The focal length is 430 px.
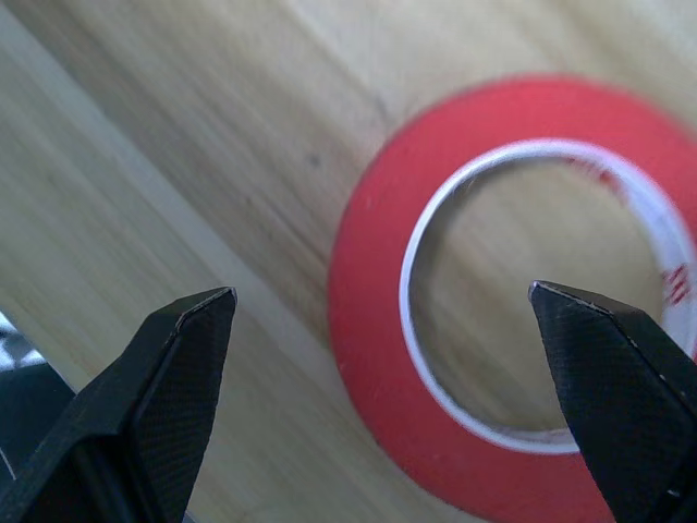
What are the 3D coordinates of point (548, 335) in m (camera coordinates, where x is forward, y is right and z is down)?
(0.095, 0.045, 0.017)

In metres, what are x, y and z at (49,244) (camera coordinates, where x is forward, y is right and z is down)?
(0.130, -0.090, -0.004)

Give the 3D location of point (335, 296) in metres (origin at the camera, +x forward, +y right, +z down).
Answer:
(0.122, -0.002, 0.011)

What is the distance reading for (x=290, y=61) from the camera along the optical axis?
13.2 cm

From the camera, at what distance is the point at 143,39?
0.438ft

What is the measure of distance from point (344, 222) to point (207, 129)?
2.05 inches

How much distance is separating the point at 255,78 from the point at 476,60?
2.65 inches

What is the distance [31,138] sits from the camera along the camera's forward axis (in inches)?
5.21

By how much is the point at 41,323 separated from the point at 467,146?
13.7 centimetres

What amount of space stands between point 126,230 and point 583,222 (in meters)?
0.136

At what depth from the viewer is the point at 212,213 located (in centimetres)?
13.0

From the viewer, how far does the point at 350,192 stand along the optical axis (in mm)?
128

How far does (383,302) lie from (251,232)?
0.045m

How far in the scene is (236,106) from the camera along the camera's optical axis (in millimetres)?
132

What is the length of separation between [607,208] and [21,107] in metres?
0.180

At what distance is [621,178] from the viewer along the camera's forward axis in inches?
4.75

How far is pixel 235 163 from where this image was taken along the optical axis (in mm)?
131

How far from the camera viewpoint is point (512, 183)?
0.124 metres
